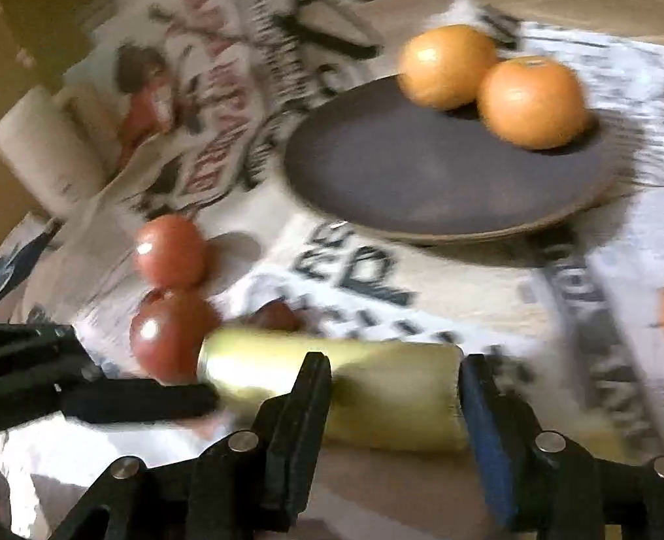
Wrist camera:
> What's the depth to point x=289, y=13, in m? Format: JSON
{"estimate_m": 0.26}
> What's the depth to point x=189, y=21, in m? Format: JSON
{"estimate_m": 0.29}
> What's the depth to point x=540, y=376, in m? Format: JSON
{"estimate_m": 0.14}
> What's the depth to point x=61, y=364, in m? Format: JSON
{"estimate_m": 0.12}
> What's the depth to point x=208, y=429, in m? Format: JSON
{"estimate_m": 0.17}
